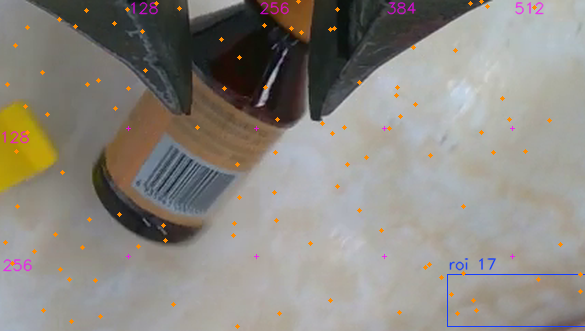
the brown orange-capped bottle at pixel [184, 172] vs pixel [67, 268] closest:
brown orange-capped bottle at pixel [184, 172]
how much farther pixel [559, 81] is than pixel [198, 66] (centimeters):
13
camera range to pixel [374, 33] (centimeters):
9
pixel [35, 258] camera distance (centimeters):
23
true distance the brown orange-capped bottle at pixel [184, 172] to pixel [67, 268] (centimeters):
8
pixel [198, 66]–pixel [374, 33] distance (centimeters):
9
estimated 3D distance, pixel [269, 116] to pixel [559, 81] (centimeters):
18
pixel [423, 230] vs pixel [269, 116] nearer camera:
pixel [269, 116]
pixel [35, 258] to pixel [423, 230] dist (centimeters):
17
